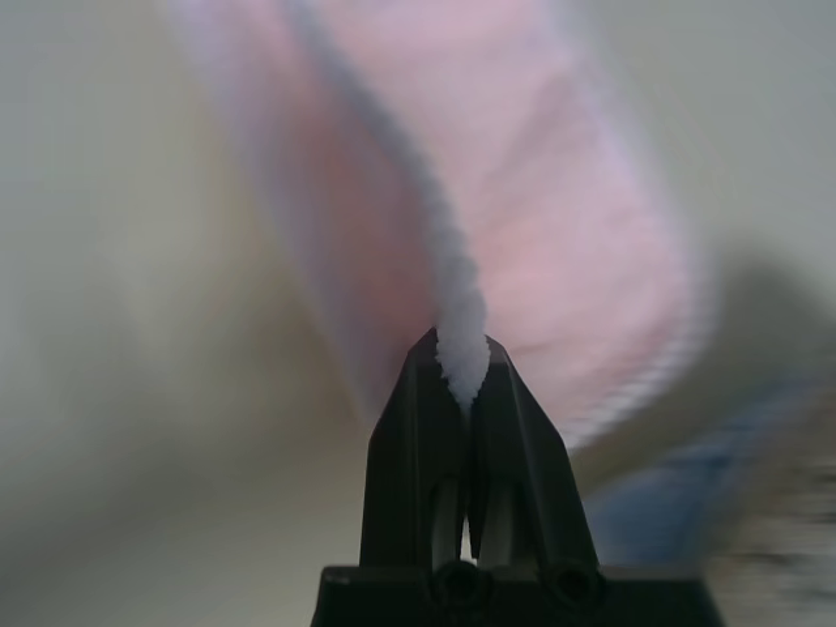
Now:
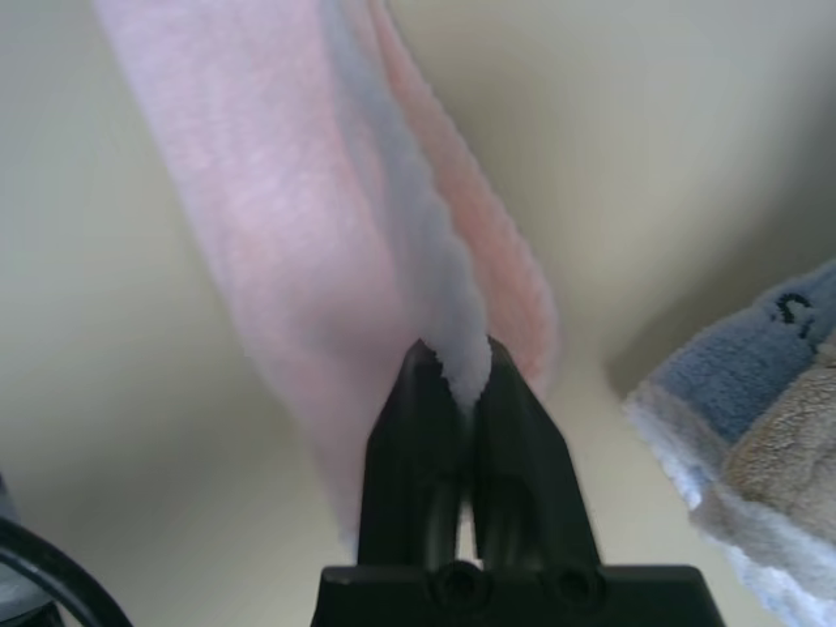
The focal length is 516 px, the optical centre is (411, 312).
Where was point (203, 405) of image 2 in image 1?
[72, 425]
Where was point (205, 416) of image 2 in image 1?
[71, 438]
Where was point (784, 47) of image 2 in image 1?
[720, 223]
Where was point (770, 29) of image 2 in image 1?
[712, 205]
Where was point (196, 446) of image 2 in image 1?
[47, 474]
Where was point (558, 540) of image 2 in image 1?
on the gripper
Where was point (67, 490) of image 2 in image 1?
out of view
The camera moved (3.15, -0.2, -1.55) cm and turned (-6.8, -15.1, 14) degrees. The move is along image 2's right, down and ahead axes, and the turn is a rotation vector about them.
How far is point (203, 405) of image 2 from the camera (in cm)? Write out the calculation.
Same point in image 1: (72, 425)
Lens distortion: small
With the camera's turn undone = (72, 425) rotated by (6.8, 15.1, -14) degrees = (270, 406)
Parallax in x = 270 − 203 = 67 px
Pixels from centre = 270 − 411 = -141 px
Depth = (focal length × move right − pixels from centre × move ahead) ÷ parallax = (516 × 3.15 − (-141) × (-1.55)) ÷ 67 = (1625.4 − 218.55) ÷ 67 = 1406.85 ÷ 67 = 21.0 cm
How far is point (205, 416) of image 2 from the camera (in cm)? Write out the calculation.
Same point in image 1: (71, 438)
Lens distortion: small
With the camera's turn undone = (71, 438) rotated by (6.8, 15.1, -14) degrees = (272, 417)
Parallax in x = 272 − 205 = 67 px
Pixels from centre = 272 − 411 = -139 px
Depth = (focal length × move right − pixels from centre × move ahead) ÷ parallax = (516 × 3.15 − (-139) × (-1.55)) ÷ 67 = (1625.4 − 215.45) ÷ 67 = 1409.95 ÷ 67 = 21.0 cm
